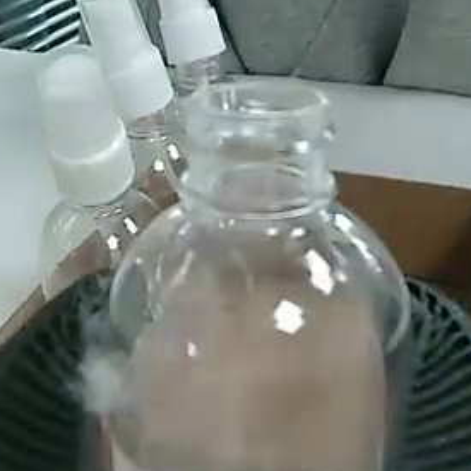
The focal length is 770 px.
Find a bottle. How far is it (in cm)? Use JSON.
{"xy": [259, 305], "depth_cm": 9.6}
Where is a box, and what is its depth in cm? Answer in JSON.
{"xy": [442, 232], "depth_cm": 35.2}
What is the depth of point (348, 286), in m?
0.101
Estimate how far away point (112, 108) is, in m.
0.246
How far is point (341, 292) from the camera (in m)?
0.100
